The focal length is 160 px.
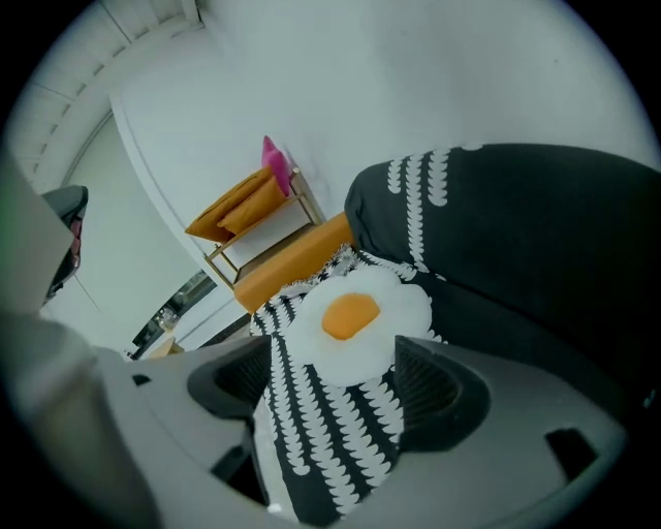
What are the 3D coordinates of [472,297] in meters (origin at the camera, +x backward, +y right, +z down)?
(-0.259, 0.304, 0.072)

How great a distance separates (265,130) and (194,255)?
40.74 inches

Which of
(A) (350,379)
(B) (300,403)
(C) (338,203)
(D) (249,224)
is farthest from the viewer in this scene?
(C) (338,203)

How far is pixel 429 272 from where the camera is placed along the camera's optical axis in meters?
0.38

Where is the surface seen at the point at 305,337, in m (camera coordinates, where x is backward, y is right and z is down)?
(-0.324, -0.054, 0.164)

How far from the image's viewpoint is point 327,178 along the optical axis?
2.761 ft

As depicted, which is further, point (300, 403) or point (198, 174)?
point (198, 174)

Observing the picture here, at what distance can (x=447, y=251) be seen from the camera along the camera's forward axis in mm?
304

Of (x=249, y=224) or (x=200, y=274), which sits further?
(x=200, y=274)

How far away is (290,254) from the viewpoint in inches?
21.37

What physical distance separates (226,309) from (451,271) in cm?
151.7

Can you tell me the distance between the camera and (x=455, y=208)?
24.8cm

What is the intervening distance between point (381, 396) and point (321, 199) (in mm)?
1083

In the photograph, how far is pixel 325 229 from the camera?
565 mm

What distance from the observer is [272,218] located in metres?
1.06

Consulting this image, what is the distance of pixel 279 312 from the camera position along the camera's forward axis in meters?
0.53

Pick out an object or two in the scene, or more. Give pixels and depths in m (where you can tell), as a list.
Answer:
- fried-egg-shaped pillow (355, 318): 0.288 m
- black-and-white patterned pillow (332, 435)

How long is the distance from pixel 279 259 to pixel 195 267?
1.18 meters
